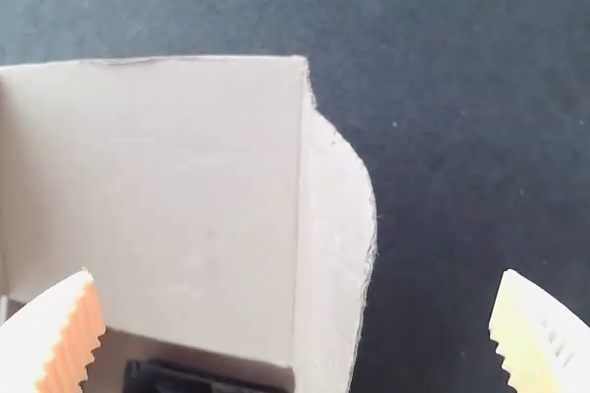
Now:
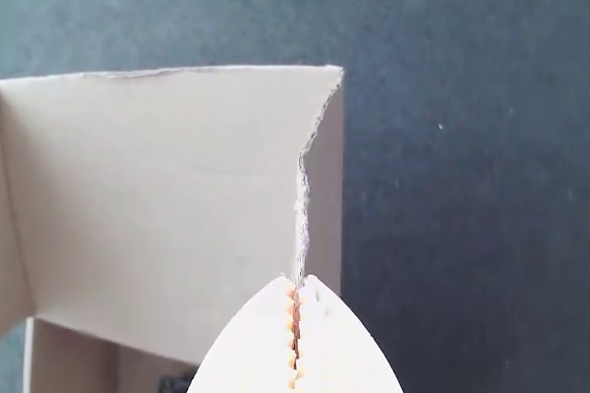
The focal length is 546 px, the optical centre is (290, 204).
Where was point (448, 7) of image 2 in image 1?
[406, 12]
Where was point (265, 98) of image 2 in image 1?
[229, 91]
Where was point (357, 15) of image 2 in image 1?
[317, 19]
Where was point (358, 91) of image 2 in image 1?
[315, 92]
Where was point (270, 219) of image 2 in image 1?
[231, 204]
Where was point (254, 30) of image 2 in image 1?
[218, 33]
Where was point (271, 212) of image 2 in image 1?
[232, 197]
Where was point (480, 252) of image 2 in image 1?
[431, 245]
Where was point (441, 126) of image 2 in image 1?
[395, 124]
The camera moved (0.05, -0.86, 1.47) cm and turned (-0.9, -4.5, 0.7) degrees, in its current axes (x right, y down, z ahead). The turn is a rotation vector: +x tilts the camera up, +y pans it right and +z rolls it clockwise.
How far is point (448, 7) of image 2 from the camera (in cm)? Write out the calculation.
Match in image 1: (406, 12)
Lens distortion: too large to triangulate
Depth by eye: about 32.0 cm
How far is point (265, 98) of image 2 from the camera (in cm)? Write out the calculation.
Match in image 1: (229, 91)
Lens distortion: small
Without the rotation = (229, 91) rotated by (0.9, 4.5, -0.7) degrees = (271, 83)
Shift in y = 83 - 98 = -15 px
Pixels from centre = 83 - 204 = -121 px
Depth = (focal length * move down - pixels from centre * move ahead) / shift = (546 * (-0.86) - (-121) * 1.47) / (-15) = (-469.56 - (-177.87)) / (-15) = -291.69 / (-15) = 19.4 cm
